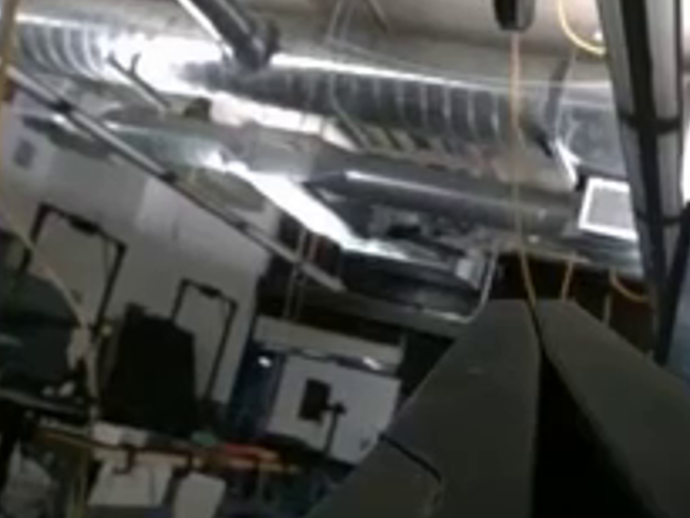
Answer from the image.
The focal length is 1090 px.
Prompt: What depth does the camera see pixel x=139, y=405 at? I need it in m.
Response: Approximately 5.01 m

Prompt: How much extra distance from the camera does pixel x=583, y=42 have compared with pixel x=604, y=388? I need it in m.
Response: Approximately 4.38 m

Prompt: If I'm looking through this camera, how far away is pixel x=274, y=237? I need it in m.
Response: Approximately 5.66 m

Prompt: What distance is pixel x=331, y=112 from the camera at? I need it in m.
Response: Approximately 5.15 m

Prompt: does the camera sit more than 4 m from pixel x=452, y=290
Write 1 for yes and 0 for no.
Response: 1

Prompt: Pixel x=274, y=237 and pixel x=139, y=405: distance? I need it in m.
Response: Approximately 1.15 m

